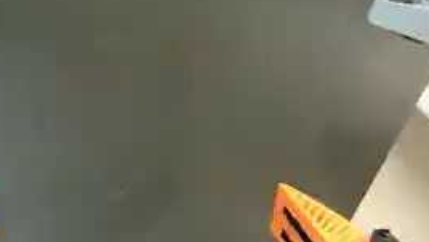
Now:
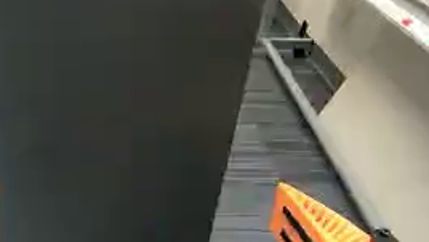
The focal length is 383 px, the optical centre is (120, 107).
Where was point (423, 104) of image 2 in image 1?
out of view
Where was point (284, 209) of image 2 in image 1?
on the gripper
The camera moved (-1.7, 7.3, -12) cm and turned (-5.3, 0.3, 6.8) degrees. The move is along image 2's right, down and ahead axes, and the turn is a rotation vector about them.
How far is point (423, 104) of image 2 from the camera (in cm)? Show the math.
Match in image 1: out of view, so can't triangulate
Estimated depth: about 103.1 cm
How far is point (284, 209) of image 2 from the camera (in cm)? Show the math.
Match in image 1: it moves with the camera, so can't triangulate
Estimated depth: about 15.1 cm
